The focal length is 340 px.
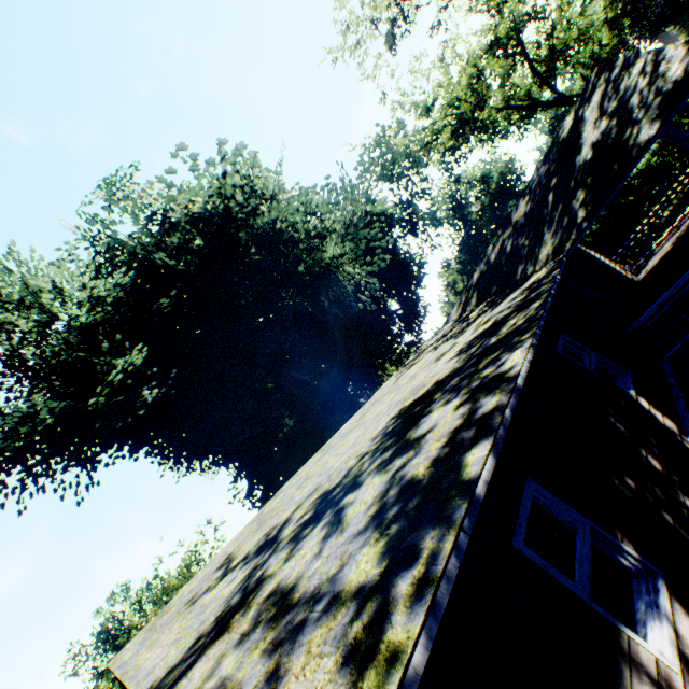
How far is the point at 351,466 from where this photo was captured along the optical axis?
5242 millimetres

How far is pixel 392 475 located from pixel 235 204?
15541 mm

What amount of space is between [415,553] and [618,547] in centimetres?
345

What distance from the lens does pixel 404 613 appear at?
171 cm

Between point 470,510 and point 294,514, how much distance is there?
3.73m

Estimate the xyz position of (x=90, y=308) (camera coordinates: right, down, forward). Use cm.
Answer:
(-1044, -148, 1418)

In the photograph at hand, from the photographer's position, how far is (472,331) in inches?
331

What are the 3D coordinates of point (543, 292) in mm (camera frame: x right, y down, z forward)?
(3565, -937, 6184)

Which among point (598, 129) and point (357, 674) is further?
point (598, 129)

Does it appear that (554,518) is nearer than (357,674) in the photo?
No

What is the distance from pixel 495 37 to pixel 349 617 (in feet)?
131

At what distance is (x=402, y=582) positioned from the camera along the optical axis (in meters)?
1.93

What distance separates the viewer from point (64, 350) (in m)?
13.7

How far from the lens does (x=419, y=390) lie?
6664mm

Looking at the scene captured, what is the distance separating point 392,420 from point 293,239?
39.8 ft

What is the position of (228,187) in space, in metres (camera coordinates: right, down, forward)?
(-5.23, -7.08, 15.58)

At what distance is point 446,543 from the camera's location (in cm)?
195

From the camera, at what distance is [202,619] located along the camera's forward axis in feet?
13.1

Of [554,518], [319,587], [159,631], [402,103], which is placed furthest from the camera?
[402,103]

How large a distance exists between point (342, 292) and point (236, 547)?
1159 centimetres

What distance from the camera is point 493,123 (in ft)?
89.7

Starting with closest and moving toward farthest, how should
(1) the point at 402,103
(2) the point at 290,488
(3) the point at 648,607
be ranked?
(3) the point at 648,607, (2) the point at 290,488, (1) the point at 402,103

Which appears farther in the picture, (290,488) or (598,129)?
(598,129)
